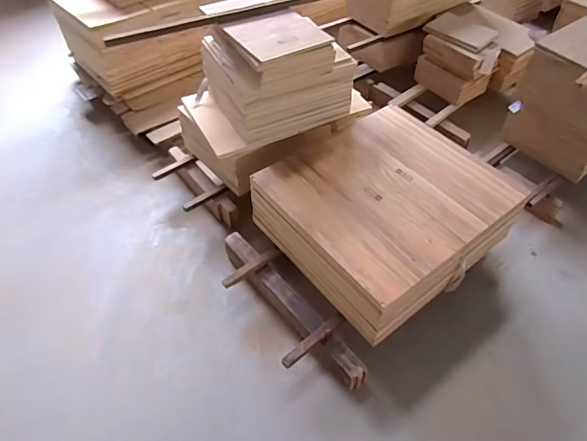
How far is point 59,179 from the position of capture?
2.052 m

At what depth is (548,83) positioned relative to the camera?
5.323ft

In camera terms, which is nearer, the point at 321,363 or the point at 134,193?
the point at 321,363

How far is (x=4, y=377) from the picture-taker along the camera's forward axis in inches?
54.69

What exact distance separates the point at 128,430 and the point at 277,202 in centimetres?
82.3

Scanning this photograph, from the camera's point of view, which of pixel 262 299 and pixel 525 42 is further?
pixel 525 42

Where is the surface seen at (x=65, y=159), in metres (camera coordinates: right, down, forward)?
(-1.081, -0.292, 2.114)

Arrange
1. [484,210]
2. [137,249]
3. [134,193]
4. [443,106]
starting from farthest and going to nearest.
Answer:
[443,106] → [134,193] → [137,249] → [484,210]

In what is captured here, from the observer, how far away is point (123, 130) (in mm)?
2129

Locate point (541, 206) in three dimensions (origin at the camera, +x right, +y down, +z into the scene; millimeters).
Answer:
(1027, -56, 1769)

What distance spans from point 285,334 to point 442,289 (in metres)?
0.544

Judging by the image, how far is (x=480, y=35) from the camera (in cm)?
196.9

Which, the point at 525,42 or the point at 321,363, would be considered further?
the point at 525,42

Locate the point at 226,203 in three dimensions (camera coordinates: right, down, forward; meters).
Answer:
(-0.271, -0.068, 1.782)

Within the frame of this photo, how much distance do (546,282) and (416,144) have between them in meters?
0.788

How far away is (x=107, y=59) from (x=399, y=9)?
1431mm

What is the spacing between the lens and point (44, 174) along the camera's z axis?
6.805 ft

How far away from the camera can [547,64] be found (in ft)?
5.239

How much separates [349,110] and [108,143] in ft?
3.903

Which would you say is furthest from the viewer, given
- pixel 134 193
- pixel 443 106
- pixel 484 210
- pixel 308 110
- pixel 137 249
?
pixel 443 106

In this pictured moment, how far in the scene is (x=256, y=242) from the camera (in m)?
1.692

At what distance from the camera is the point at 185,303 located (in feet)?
5.304

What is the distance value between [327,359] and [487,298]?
641 millimetres
